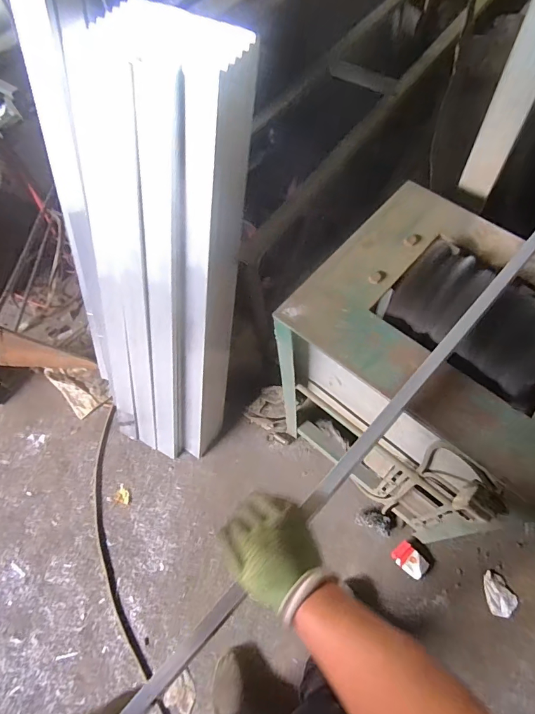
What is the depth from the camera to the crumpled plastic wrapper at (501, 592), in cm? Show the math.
Edges: (483, 574), (513, 614)
Actual size parallel to the image plane ≈ 15.1 cm
Size in the image = √((513 − 483)² + (614 − 574)²) = 50 px
Focal length ≈ 410 px
Depth = focal length × actual size ÷ size in the image = 410 × 15.1 ÷ 50 = 123.8 cm
